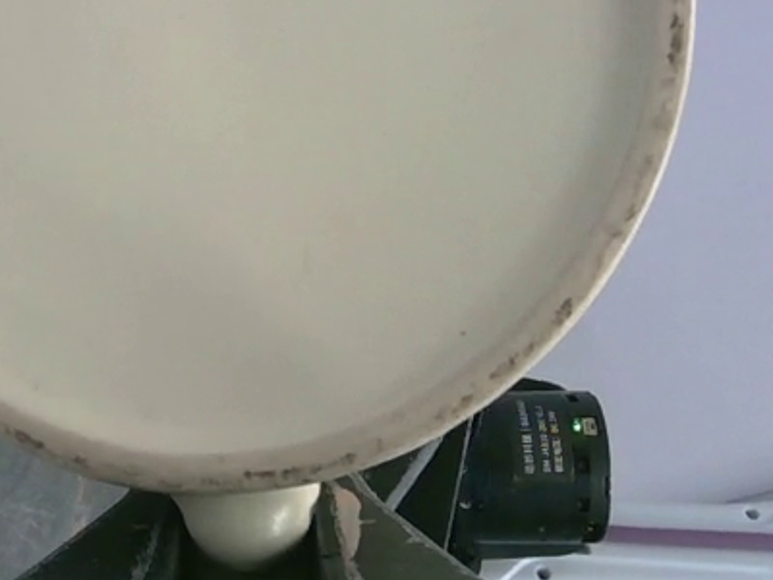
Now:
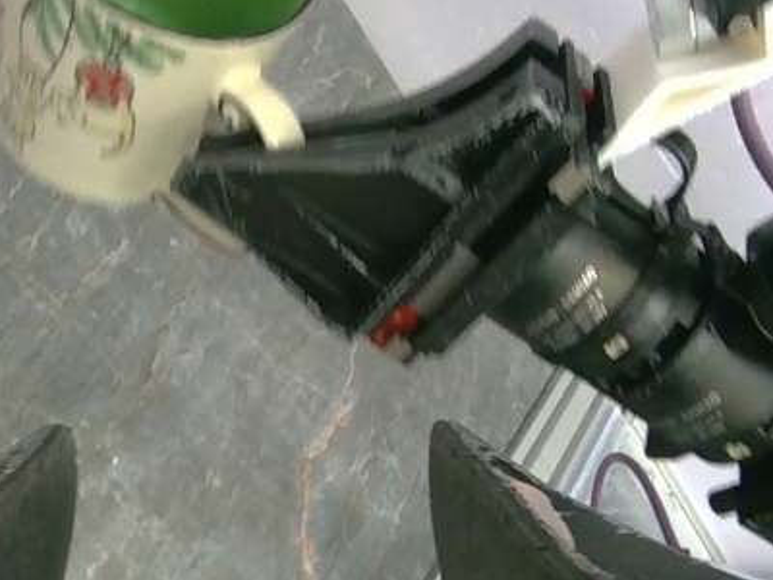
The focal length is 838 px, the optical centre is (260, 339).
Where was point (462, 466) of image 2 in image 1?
on the gripper
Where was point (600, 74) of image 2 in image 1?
moved
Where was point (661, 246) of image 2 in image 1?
moved
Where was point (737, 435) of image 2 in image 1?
moved
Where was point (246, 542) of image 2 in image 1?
out of view
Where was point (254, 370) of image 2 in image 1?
out of view
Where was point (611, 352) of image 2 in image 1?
moved
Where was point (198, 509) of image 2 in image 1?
out of view
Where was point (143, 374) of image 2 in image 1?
out of view
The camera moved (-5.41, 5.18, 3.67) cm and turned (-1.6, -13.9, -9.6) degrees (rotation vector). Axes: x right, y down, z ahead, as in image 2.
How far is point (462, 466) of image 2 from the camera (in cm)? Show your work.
Match in image 1: it moves with the camera, so can't triangulate
Depth by eye ≈ 12.3 cm
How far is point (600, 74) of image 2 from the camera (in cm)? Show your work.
Match in image 1: it moved, so can't triangulate
Depth by eye ≈ 24.0 cm
